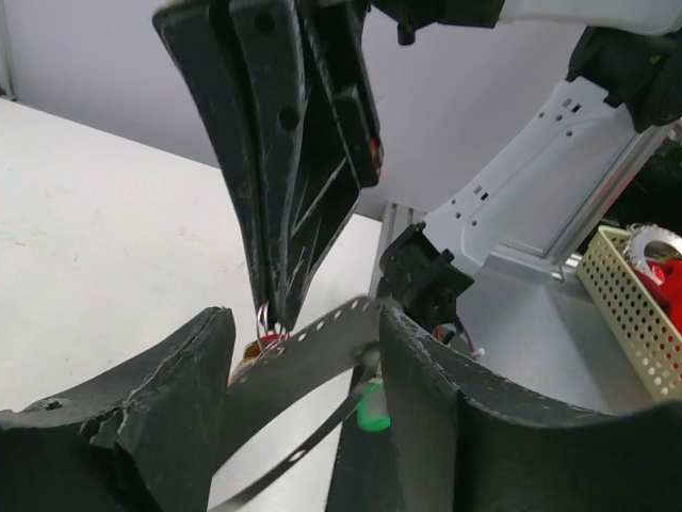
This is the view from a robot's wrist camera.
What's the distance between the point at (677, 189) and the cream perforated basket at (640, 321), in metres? 1.699 metres.
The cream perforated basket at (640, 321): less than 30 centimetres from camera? No.
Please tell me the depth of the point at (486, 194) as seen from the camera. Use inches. 17.8 inches.
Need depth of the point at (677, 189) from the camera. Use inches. 78.2 inches.
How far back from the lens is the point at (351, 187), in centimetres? 22.1 centimetres.
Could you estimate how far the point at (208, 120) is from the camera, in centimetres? 17.9 centimetres.
